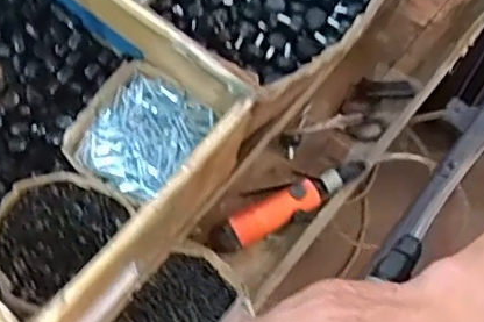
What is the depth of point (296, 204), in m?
0.801
